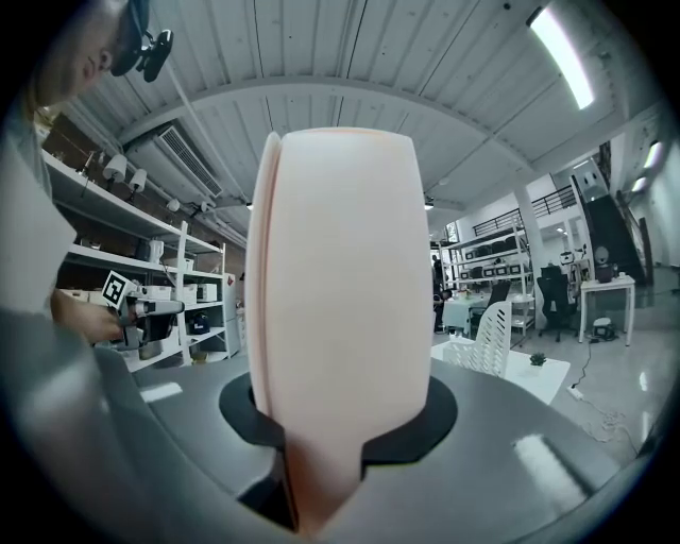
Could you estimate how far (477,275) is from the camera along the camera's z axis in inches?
110.32

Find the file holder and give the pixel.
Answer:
(492, 338)

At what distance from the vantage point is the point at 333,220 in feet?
0.154

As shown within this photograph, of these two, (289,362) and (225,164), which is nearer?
(289,362)

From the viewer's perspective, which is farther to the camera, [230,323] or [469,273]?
[469,273]

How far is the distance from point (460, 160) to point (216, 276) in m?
4.277

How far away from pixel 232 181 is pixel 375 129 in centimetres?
226.0

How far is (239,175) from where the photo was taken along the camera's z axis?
6.755 ft

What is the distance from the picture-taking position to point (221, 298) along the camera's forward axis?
2319 mm

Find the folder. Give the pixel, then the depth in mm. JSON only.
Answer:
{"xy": [340, 308], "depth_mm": 44}

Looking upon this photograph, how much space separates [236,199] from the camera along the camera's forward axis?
2534mm

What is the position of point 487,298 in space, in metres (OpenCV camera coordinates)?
(2.736, 0.596, 2.328)

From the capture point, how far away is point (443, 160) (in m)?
1.978

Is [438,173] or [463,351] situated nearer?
[463,351]

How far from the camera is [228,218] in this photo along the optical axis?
3.347 m

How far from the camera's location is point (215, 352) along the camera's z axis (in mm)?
2112

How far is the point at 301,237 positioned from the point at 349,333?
31 mm

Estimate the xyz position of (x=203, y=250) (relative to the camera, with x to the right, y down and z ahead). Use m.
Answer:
(-2.133, -0.247, 2.060)

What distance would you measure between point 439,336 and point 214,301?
13.342ft
